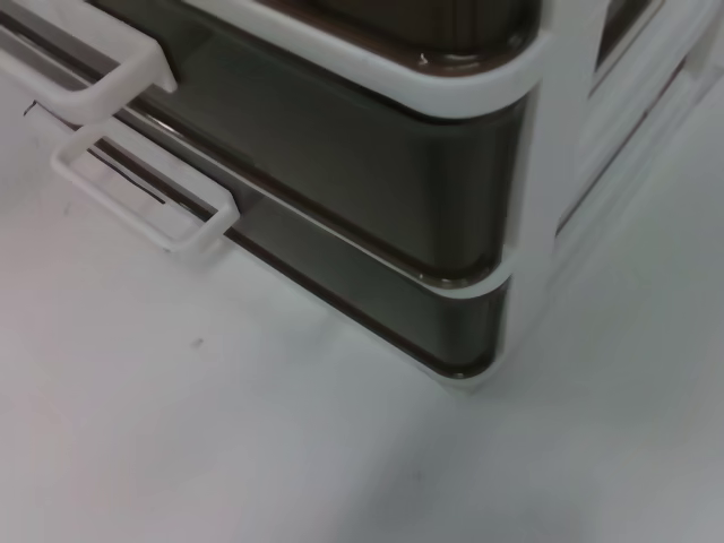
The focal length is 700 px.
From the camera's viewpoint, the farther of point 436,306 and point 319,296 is point 319,296.
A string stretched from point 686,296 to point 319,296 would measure 16.8 cm.
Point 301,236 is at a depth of 28.1 cm.
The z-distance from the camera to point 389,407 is 31.7 cm.
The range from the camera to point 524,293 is 26.7 cm.
